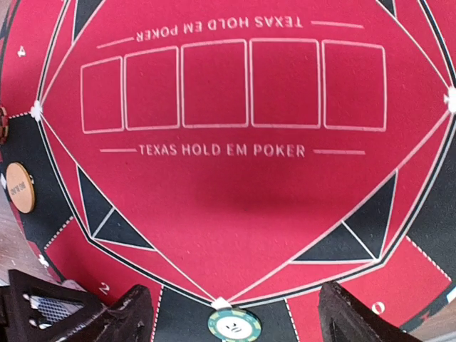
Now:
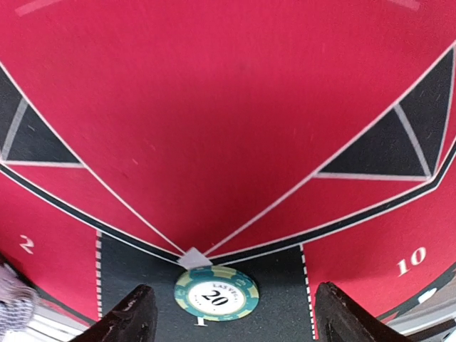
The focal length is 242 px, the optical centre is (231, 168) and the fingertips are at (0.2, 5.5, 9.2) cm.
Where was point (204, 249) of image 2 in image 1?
[227, 298]
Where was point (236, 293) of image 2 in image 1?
[246, 325]
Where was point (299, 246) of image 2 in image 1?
[284, 300]
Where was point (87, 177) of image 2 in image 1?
[158, 256]
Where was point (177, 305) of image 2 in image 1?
[209, 331]
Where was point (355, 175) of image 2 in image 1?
[317, 262]
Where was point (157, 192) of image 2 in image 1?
[200, 266]
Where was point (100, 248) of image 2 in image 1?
[162, 295]
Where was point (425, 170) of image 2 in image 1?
[371, 256]
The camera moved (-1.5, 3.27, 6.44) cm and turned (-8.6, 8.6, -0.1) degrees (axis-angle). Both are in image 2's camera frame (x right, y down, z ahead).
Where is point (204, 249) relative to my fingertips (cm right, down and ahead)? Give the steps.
Match in image 1: (227, 298)
Lens distortion: noticeable, but triangulation still works here
With the camera's turn undone = (227, 298) rotated by (8.6, -8.6, 0.1) degrees = (192, 256)
Shift in x = 192 - 204 = -12 px
Pixels from centre = 192 - 231 = -39 px
Depth = (focal length * move right - pixels from centre * move ahead) / shift = (242 * (-1.5) - (-39) * 6.44) / (-12) = (-363 - (-251.16)) / (-12) = -111.84 / (-12) = 9.3 cm
Right of the camera = (x - centre x) * depth / focal length = (204 - 231) * 9.3 / 242 = -1.0 cm
Down from the camera = (y - centre y) * depth / focal length = (249 - 168) * 9.3 / 242 = 3.1 cm
Offset = (right, down, depth) - fingertips = (-1.0, 3.1, 9.3) - (0.2, 5.5, 9.2) = (-1.2, -2.4, 0.1) cm
Would closing now pinch that exact spot? no
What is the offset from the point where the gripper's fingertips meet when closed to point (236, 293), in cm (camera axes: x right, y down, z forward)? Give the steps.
Match in image 1: (246, 325)
Lens distortion: too large to triangulate
Depth: about 10.0 cm
Right of the camera: about 0.2 cm
Down from the camera: about 5.6 cm
Offset = (right, down, depth) - fingertips = (0.2, 5.6, 10.0) - (0.2, 5.5, 9.2) = (0.0, 0.1, 0.8) cm
Would closing now pinch that exact spot? maybe
